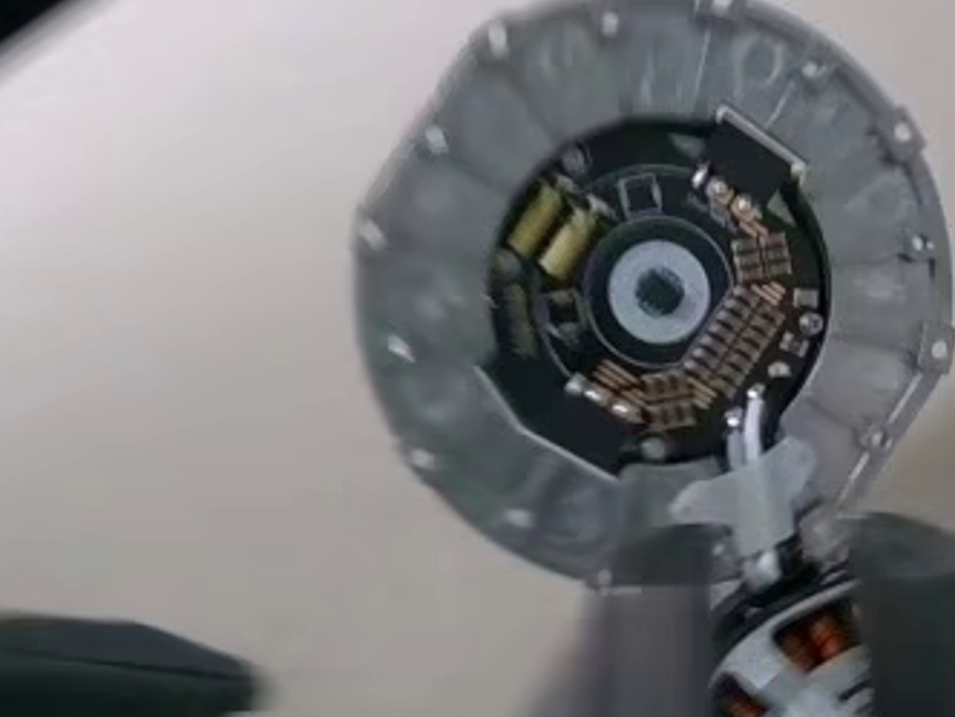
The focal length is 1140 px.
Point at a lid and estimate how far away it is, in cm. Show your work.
Location: (654, 211)
Edge pixels: (365, 346), (936, 187)
Size in the image = sqrt((936 - 365)^2 + (346 - 187)^2) = 593 px
True size ≈ 7.6 cm
Depth = focal length * true size / size in the image = 1140 * 7.6 / 593 = 14.6 cm
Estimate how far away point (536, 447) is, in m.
0.146
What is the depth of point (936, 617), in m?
0.083
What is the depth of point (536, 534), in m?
0.147
